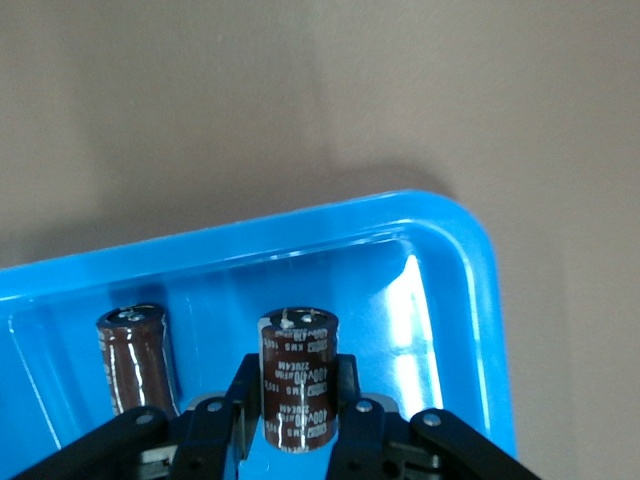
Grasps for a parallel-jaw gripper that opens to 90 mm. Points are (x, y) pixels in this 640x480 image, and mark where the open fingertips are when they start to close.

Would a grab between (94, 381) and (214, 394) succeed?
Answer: Yes

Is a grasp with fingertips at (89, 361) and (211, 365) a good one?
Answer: Yes

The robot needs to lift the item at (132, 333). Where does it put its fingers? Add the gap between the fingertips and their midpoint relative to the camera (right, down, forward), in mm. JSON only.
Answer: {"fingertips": [[91, 375], [206, 326]], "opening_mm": 68, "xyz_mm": [-88, 54, 192]}

